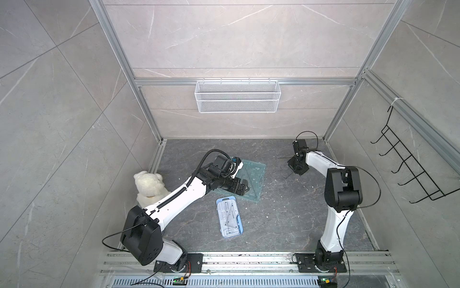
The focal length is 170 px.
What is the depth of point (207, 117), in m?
1.139
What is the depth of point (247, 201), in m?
0.934
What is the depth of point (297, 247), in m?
0.799
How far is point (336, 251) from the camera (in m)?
0.638
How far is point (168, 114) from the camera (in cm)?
111.5
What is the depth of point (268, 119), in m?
1.143
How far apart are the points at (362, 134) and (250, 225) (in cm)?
76.5
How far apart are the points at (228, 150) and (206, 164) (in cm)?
52.1
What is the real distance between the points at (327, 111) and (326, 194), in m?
0.707
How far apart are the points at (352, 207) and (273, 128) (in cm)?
73.8
